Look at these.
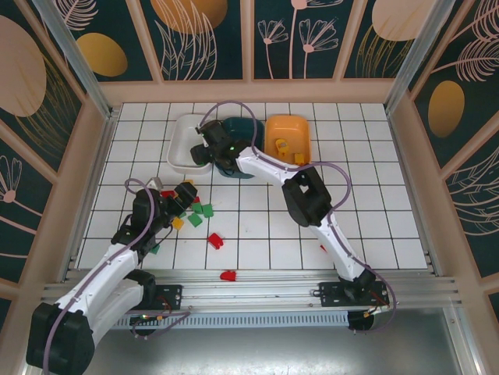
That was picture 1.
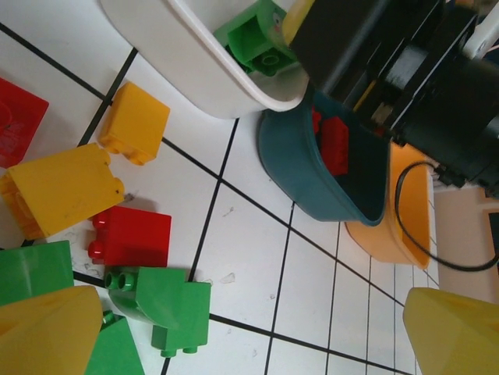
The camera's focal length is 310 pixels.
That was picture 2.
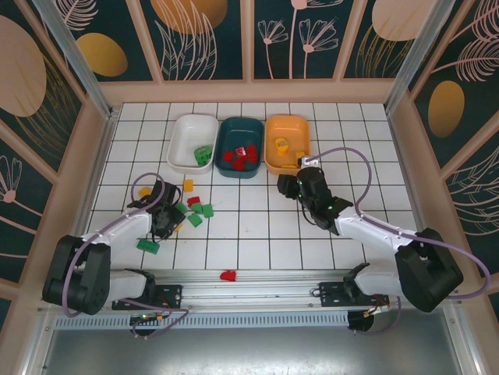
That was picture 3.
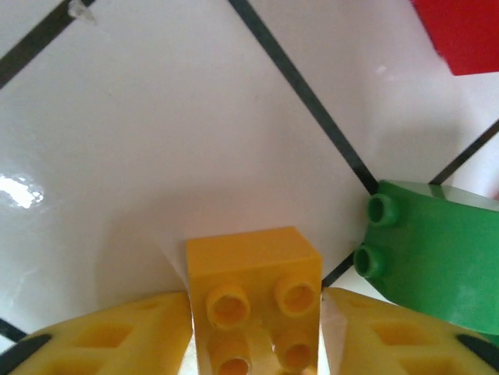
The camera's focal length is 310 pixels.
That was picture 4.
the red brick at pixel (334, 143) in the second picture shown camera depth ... 14.3 inches
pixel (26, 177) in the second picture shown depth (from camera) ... 4.9 inches
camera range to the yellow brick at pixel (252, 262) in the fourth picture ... 2.8 inches
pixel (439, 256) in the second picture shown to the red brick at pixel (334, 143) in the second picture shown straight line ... 24.4 inches
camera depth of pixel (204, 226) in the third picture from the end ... 9.1 inches
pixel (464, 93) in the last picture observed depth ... 3.6 inches
